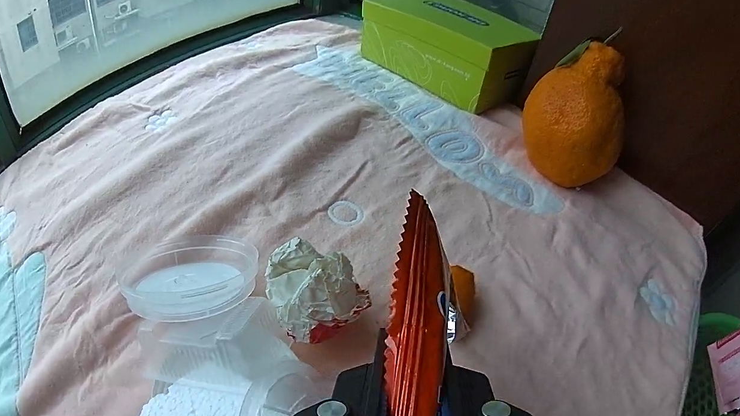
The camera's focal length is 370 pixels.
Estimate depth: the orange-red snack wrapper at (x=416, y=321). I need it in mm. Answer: I'd estimate 89 mm.
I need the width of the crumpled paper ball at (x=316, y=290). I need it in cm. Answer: I'd estimate 4.7 cm.
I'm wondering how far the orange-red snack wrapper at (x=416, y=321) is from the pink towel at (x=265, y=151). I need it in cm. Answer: About 28.5 cm, straight-line.
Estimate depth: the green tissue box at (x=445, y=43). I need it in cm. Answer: It's roughly 36.6 cm from the lens.
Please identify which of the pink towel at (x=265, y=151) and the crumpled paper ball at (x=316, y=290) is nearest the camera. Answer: The crumpled paper ball.
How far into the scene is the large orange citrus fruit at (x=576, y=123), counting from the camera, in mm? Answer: The camera is 289 mm from the large orange citrus fruit at (x=576, y=123).
